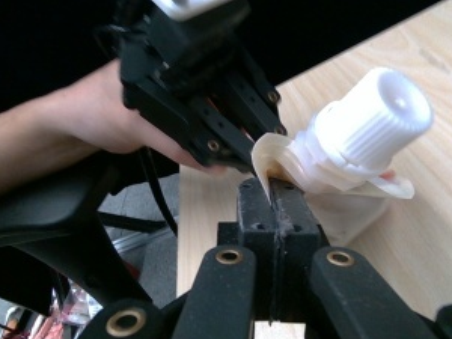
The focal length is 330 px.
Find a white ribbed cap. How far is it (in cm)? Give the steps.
Location: (368, 124)
Edge pixels: (331, 159), (413, 83)
Size in pixels = √((413 − 331)² + (159 − 83)²) = 112 px
True size ≈ 2.9 cm
Depth = focal length × true size / size in pixels = 330 × 2.9 / 112 = 8.5 cm
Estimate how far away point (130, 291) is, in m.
0.417
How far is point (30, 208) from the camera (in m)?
0.285
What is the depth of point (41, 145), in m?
0.269
